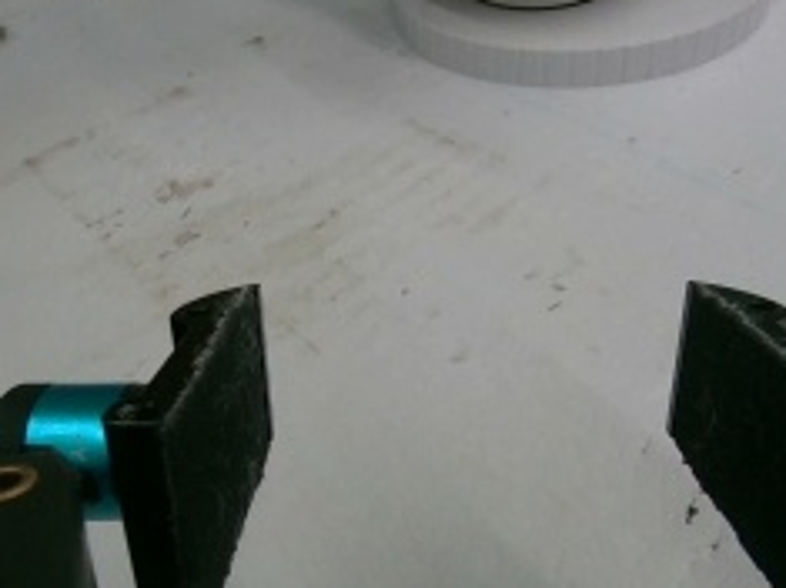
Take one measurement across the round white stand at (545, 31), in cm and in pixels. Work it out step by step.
Real size ≈ 14.2 cm
Edge pixels: (403, 31), (750, 31)
Size in pixels = 750 − 403 = 347 px
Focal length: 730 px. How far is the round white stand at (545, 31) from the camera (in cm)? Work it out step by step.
Distance = focal length × real size / size in pixels = 730 × 14.2 / 347 = 29.9 cm
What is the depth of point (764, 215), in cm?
22.2
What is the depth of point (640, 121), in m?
0.262
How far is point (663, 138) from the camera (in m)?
0.254
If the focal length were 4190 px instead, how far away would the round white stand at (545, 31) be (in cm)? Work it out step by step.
Distance = focal length × real size / size in pixels = 4190 × 14.2 / 347 = 171.5 cm
